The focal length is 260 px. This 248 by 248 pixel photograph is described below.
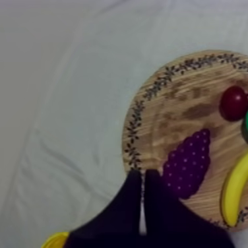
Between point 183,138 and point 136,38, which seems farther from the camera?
point 136,38

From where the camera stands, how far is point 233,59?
1.399 ft

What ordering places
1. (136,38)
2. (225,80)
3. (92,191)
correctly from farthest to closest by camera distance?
(136,38)
(92,191)
(225,80)

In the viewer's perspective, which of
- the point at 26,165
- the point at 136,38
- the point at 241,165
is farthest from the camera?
the point at 26,165

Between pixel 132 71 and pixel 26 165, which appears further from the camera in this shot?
pixel 26 165

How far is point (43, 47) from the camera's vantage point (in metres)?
0.543

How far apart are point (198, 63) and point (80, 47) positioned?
28.8 cm

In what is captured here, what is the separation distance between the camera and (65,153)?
0.540 m

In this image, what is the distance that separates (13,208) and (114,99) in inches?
14.48

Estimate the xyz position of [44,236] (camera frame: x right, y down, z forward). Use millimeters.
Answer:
(-181, 252, 514)

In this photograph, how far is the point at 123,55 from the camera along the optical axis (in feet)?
1.766

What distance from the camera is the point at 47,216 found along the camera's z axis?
522mm

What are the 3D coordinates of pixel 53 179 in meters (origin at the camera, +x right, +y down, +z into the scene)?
(-0.154, 0.120, 0.536)

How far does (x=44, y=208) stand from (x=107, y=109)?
0.859 feet

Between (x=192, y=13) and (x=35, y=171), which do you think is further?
(x=35, y=171)

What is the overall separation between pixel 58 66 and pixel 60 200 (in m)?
0.314

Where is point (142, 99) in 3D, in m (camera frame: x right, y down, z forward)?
(0.035, -0.046, 0.482)

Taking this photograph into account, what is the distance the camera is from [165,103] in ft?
1.539

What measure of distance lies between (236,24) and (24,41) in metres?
0.440

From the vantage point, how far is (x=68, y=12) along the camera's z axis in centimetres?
55.8

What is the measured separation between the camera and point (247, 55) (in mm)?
416

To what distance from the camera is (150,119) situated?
471 mm

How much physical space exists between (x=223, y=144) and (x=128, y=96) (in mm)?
207
